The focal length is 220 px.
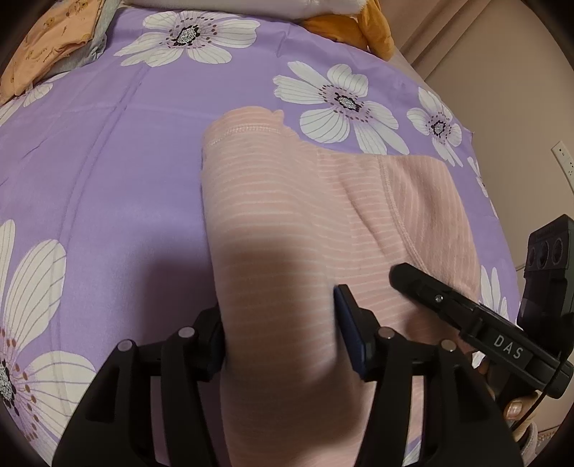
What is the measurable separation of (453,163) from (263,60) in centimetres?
46.7

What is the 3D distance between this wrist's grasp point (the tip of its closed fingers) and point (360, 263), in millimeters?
49

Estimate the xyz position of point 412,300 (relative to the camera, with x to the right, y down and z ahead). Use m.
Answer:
(0.084, 0.044, 0.127)

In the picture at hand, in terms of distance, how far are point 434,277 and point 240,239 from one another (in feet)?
0.425

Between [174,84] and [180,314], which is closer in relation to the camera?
[180,314]

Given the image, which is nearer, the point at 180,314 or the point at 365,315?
the point at 365,315

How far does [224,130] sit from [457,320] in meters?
0.176

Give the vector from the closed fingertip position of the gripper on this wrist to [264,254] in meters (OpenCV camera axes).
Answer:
(-0.009, -0.027, -0.041)

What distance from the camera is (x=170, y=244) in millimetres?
120

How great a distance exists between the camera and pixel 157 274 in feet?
0.361

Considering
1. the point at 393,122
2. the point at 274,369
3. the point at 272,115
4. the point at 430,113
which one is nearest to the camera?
the point at 274,369

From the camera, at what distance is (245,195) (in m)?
0.100

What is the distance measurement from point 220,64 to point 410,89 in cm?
39.9

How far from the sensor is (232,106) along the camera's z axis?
194 millimetres

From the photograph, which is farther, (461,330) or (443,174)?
(443,174)

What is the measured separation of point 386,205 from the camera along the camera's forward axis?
0.501 feet

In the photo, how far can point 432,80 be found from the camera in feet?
3.121

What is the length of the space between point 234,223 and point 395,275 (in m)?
0.107

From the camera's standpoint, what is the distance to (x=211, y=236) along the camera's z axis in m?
0.100

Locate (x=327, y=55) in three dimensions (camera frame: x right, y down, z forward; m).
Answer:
(0.072, -0.329, 0.299)

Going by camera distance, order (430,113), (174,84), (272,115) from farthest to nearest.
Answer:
(430,113) > (174,84) > (272,115)

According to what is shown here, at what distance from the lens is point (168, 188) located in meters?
0.134

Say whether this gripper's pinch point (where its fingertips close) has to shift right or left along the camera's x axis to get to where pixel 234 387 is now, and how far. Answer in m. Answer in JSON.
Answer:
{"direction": "left", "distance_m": 0.022}

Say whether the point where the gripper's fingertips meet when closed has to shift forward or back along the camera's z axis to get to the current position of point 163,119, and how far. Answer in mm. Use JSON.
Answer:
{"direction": "forward", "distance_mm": 26}

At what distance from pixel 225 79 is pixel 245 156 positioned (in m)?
0.189

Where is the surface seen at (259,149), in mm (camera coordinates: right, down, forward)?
(-16, -48, 116)

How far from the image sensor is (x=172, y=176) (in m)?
0.139
